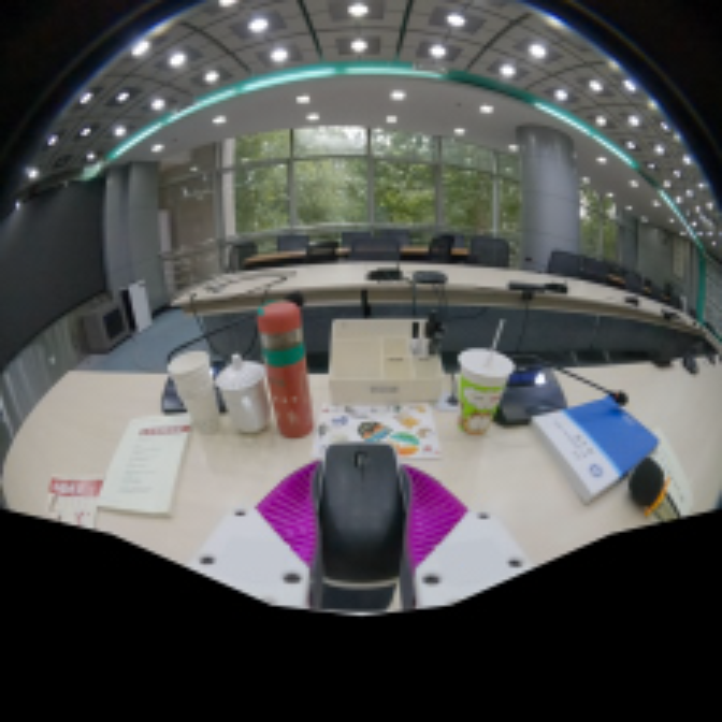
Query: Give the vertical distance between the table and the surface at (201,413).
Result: 5.1 centimetres
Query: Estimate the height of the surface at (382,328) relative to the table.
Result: 11.0 centimetres
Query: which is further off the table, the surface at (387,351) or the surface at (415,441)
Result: the surface at (387,351)
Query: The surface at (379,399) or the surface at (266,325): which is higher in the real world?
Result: the surface at (266,325)
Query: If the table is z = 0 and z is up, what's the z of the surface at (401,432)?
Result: 0.0 centimetres
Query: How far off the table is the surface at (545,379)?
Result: 4.7 centimetres
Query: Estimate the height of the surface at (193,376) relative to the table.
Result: 12.7 centimetres
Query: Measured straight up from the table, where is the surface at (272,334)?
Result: 19.1 centimetres
